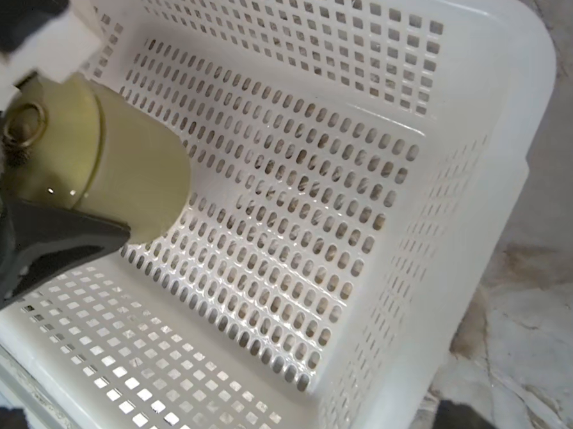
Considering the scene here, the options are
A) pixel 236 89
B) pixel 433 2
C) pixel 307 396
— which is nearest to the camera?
pixel 433 2

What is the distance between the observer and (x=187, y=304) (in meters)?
0.325

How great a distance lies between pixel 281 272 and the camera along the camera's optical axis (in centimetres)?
30.9

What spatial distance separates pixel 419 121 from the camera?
0.287m

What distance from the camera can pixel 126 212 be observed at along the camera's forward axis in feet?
0.729

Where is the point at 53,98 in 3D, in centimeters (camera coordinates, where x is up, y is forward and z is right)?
(5.4, 19.7, -11.6)

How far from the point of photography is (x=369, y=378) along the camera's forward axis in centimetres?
20.7

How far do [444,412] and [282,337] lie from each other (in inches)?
8.17

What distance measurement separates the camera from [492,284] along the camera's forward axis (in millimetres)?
278

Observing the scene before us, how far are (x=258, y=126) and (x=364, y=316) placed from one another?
0.148m

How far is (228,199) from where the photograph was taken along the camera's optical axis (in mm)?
328

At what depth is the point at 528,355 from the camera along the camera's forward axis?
0.269m

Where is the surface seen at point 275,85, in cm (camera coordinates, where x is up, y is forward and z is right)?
(9.3, 32.6, -1.0)

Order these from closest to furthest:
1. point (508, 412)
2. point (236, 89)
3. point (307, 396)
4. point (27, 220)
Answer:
point (27, 220) < point (508, 412) < point (307, 396) < point (236, 89)

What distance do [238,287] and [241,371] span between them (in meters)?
0.053

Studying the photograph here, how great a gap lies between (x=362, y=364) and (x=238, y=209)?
0.141 m

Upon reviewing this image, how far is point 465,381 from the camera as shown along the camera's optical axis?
0.276 metres

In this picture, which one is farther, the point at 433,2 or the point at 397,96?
the point at 397,96

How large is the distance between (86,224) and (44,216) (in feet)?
0.072

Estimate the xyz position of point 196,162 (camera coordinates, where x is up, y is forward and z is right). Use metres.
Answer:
(0.040, 0.339, -0.074)

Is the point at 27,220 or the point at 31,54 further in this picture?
the point at 27,220

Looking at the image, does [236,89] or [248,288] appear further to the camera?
[236,89]

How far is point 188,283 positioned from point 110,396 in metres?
0.101
